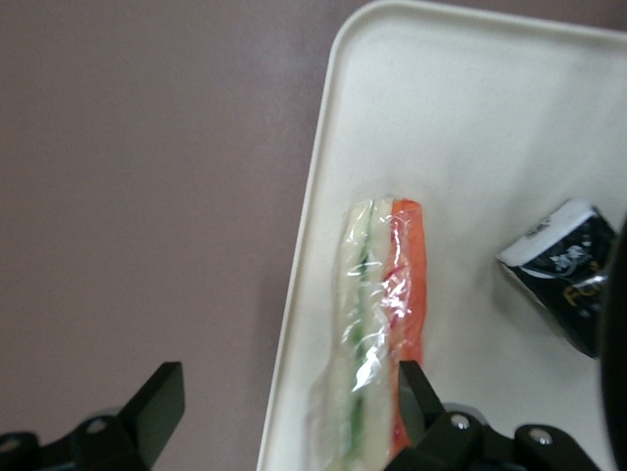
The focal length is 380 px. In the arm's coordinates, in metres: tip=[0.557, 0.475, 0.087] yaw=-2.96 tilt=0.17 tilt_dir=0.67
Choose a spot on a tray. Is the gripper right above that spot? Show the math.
Tray: at (491, 118)
Going straight down, the gripper lands at: (324, 288)
Gap right in the picture ≈ 0.097 m
Gap up in the picture ≈ 0.103 m
Picture right, in the arm's axes = (cos(yaw), sin(yaw)) = (cos(-2.96), sin(-2.96)) = (-0.984, -0.181)
Picture up, in the arm's axes = (-sin(yaw), cos(yaw)) = (0.181, -0.984)
Move = gap right · picture right + gap up · picture up = 0.097 · (-0.984, -0.181) + 0.103 · (0.181, -0.984) = (-0.077, -0.119) m
New position = tip + move = (0.557, 0.475) + (-0.077, -0.119) = (0.480, 0.356) m
Length of the move = √((-0.077)² + (-0.119)²) = 0.142 m
Lined up (within 0.02 m)? 0.142 ≥ 0.02, so no
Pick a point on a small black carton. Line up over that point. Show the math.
Small black carton: at (568, 271)
Going straight down, the gripper lands at: (324, 288)
Gap right in the picture ≈ 0.133 m
Gap up in the picture ≈ 0.021 m
Picture right, in the arm's axes = (cos(yaw), sin(yaw)) = (cos(-2.96), sin(-2.96)) = (-0.984, -0.181)
Picture up, in the arm's axes = (-sin(yaw), cos(yaw)) = (0.181, -0.984)
Move = gap right · picture right + gap up · picture up = 0.133 · (-0.984, -0.181) + 0.021 · (0.181, -0.984) = (-0.127, -0.045) m
New position = tip + move = (0.557, 0.475) + (-0.127, -0.045) = (0.430, 0.430) m
Length of the move = √((-0.127)² + (-0.045)²) = 0.135 m
Lined up already (within 0.02 m)? 0.135 ≥ 0.02, so no
